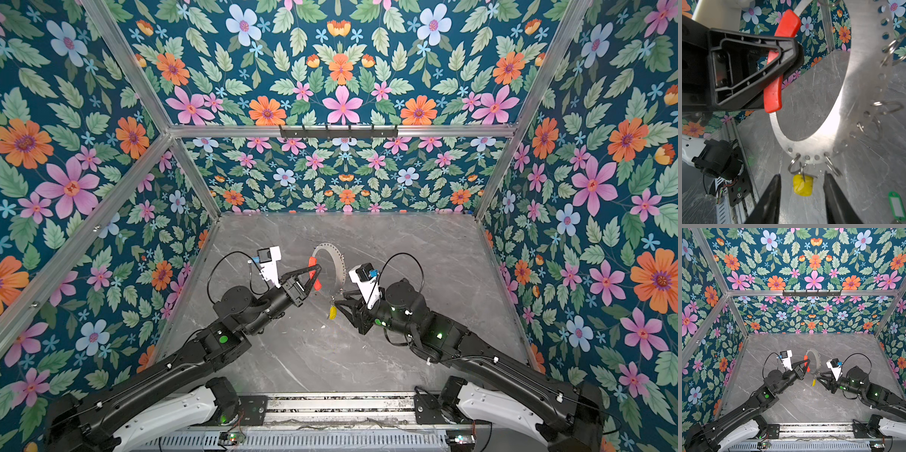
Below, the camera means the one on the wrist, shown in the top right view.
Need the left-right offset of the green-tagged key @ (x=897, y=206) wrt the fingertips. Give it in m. About 0.198 meters right.
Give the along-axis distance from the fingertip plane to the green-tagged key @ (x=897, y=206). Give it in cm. Still 8.2 centimeters.
